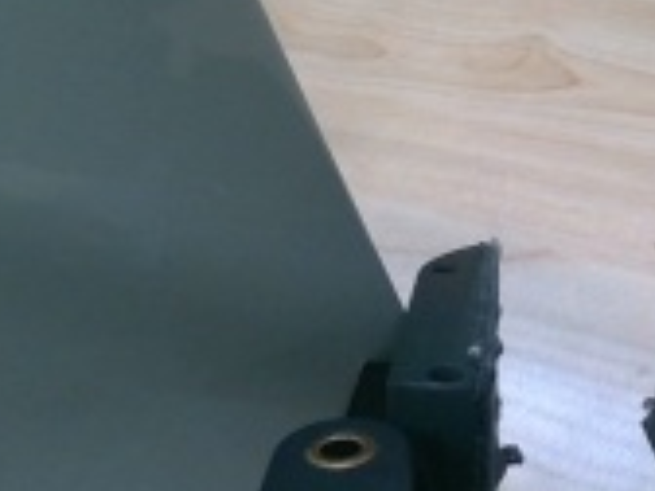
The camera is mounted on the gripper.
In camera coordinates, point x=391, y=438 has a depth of 7.4 centimeters.
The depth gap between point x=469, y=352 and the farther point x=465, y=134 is 16.7 centimeters.
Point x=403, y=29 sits 28.8 centimeters from the camera.
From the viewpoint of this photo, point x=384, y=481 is 6.9 centimeters away.
